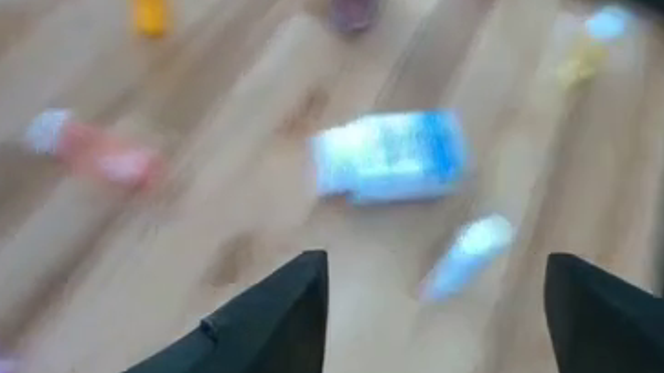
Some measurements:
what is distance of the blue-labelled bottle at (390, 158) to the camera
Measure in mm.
358 mm

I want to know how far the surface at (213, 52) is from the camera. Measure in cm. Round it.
43 cm

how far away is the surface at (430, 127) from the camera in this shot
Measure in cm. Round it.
38 cm

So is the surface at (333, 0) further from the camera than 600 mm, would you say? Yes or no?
No

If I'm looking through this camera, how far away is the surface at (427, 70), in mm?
453 mm

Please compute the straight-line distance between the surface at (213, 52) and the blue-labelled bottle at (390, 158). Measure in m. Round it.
0.16 m

